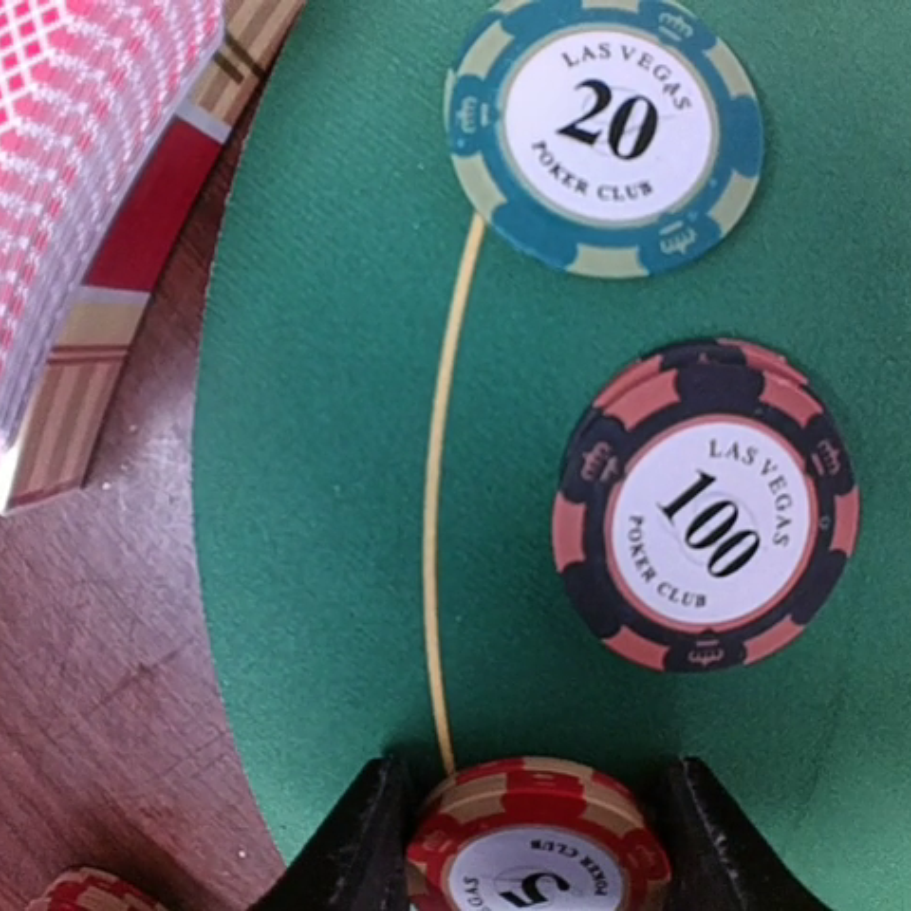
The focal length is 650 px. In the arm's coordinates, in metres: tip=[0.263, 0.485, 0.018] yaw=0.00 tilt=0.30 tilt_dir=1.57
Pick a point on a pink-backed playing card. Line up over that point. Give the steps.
Pink-backed playing card: pixel (40, 99)
Spot straight below the gripper: (534, 795)
Error right in the image ≈ -0.048 m
Error up in the image ≈ 0.096 m
Image right, in the arm's axes = (cos(yaw), sin(yaw)) = (cos(0.00), sin(0.00)) = (1.000, 0.000)
Image up, in the arm's axes = (-sin(yaw), cos(yaw)) = (0.000, 1.000)
Move = error right * image right + error up * image up = -0.048 * (1.000, 0.000) + 0.096 * (0.000, 1.000) = (-0.048, 0.096) m
New position = tip + move = (0.263, 0.485) + (-0.048, 0.096) = (0.215, 0.581) m
Distance to move = sqrt((-0.048)^2 + 0.096^2) = 0.107 m
Lined up to begin with (within 0.02 m)? 0.107 >= 0.02, so no
